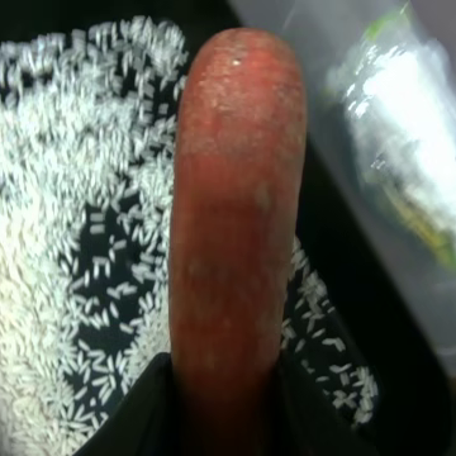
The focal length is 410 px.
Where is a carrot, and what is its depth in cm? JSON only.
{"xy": [243, 113], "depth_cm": 7.4}
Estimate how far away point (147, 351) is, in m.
0.18
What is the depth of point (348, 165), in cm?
23.2
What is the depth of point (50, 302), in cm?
17.5
